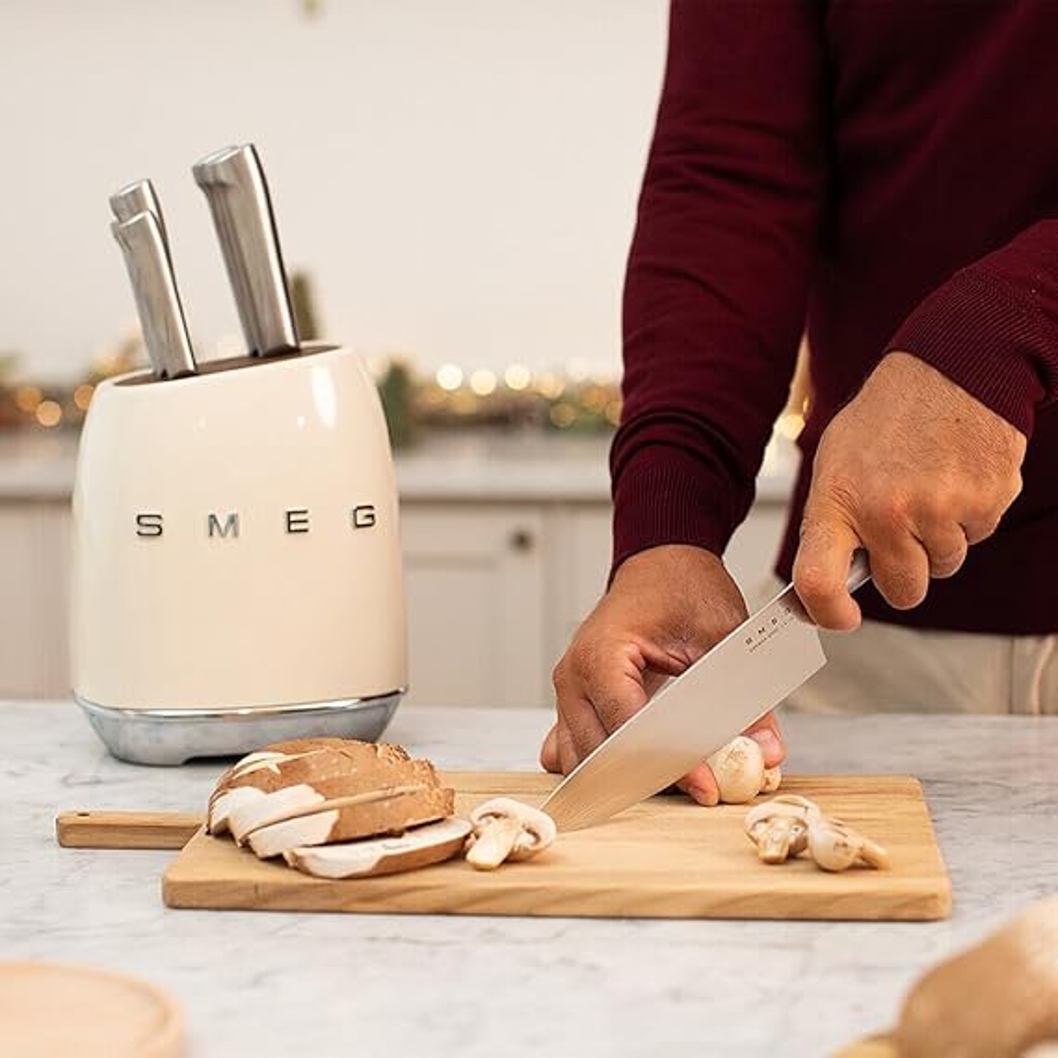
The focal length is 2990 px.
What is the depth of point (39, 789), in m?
1.818
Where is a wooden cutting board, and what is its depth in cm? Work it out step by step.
Pixel: (620, 867)
Opposite edges: (162, 884), (938, 856)
Span in the image = sqrt((938 - 162)^2 + (884 - 856)^2) = 777 px
Physical span ≈ 39.7 cm
Distance = focal length * physical span / span in the image = 2990 * 39.7 / 777 = 152.8 cm
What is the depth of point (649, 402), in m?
2.049
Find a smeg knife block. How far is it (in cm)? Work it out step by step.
Pixel: (235, 558)
Opposite edges: (209, 755), (264, 357)
Span in the image = sqrt((264 - 209)^2 + (755 - 357)^2) = 402 px
Physical span ≈ 24.6 cm
Distance = focal length * physical span / span in the image = 2990 * 24.6 / 402 = 183.0 cm
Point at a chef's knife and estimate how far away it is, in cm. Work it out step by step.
Pixel: (700, 709)
Opposite edges: (558, 824), (867, 575)
Span in the image = sqrt((867 - 558)^2 + (824 - 575)^2) = 397 px
Physical span ≈ 22.4 cm
Distance = focal length * physical span / span in the image = 2990 * 22.4 / 397 = 168.7 cm
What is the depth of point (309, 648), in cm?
183.8
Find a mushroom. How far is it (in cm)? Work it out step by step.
Pixel: (318, 785)
Opposite edges: (211, 798), (436, 776)
Span in the image = sqrt((436 - 211)^2 + (798 - 776)^2) = 226 px
Physical span ≈ 11.8 cm
Distance = focal length * physical span / span in the image = 2990 * 11.8 / 226 = 156.1 cm
